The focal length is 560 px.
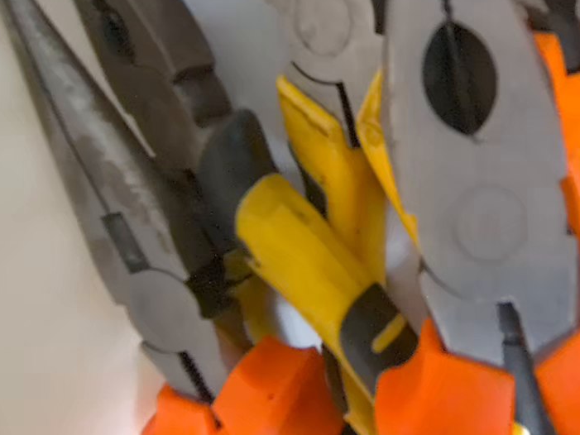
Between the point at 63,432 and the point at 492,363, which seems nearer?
the point at 492,363

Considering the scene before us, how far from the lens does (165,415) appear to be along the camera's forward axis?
0.393 ft

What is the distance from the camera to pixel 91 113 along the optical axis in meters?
0.109

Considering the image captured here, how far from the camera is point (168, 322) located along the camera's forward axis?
0.374 feet

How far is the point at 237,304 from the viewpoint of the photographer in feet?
0.381

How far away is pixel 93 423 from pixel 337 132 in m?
0.067

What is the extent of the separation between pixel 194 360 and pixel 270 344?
14mm

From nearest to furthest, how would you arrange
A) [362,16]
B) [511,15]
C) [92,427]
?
[511,15], [362,16], [92,427]

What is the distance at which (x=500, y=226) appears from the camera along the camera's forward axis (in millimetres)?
74

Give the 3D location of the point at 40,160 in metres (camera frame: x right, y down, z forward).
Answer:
(-0.043, -0.010, 0.118)

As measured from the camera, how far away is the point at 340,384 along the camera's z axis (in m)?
0.114

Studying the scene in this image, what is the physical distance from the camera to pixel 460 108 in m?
0.078

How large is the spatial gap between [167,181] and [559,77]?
0.073 m

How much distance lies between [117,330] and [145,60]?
0.051 metres

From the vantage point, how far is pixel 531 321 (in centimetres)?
7.4

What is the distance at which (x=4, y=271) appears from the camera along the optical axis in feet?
0.354

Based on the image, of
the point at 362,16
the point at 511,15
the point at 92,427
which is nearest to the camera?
the point at 511,15

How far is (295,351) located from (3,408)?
4.6 cm

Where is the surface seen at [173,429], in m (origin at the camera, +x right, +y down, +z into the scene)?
(-0.021, 0.038, 0.119)

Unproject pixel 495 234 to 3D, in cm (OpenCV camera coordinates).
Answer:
(2.9, 0.2, 7.4)

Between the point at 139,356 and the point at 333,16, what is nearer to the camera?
the point at 333,16

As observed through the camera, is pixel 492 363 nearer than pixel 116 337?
Yes
